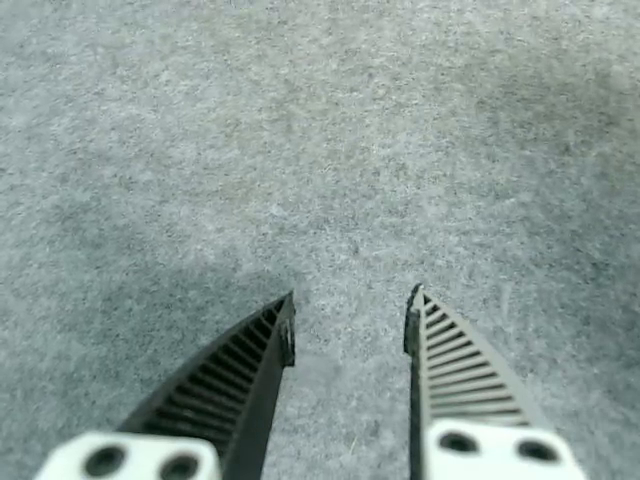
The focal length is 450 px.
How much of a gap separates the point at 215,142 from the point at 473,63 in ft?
0.498

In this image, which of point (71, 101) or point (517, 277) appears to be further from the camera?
point (71, 101)

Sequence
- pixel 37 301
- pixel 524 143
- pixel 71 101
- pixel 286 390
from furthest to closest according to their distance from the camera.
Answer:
pixel 71 101, pixel 524 143, pixel 37 301, pixel 286 390

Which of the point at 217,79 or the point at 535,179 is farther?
the point at 217,79

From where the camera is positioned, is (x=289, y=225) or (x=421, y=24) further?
(x=421, y=24)

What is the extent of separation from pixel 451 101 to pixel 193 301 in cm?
16.9

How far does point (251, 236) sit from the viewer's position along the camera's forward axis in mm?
214

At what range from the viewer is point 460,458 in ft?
0.235

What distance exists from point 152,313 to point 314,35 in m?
0.190

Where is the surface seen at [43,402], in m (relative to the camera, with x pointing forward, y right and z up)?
(0.183, -0.111, -0.066)

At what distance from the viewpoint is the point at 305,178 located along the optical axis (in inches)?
8.95

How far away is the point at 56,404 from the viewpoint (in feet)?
0.598

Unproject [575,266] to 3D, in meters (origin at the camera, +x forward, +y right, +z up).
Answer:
(0.196, 0.111, -0.012)

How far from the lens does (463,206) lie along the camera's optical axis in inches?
8.42

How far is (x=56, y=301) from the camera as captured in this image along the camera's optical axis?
0.204 m

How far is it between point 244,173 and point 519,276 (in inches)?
5.48

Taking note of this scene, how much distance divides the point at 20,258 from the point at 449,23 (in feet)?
0.880

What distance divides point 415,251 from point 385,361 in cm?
5.2

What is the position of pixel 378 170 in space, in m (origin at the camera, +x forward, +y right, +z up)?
(0.227, 0.030, 0.034)

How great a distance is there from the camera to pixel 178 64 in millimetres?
274

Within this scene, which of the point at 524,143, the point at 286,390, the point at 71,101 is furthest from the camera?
the point at 71,101

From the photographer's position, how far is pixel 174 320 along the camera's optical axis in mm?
197

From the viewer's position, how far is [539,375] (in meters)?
0.176
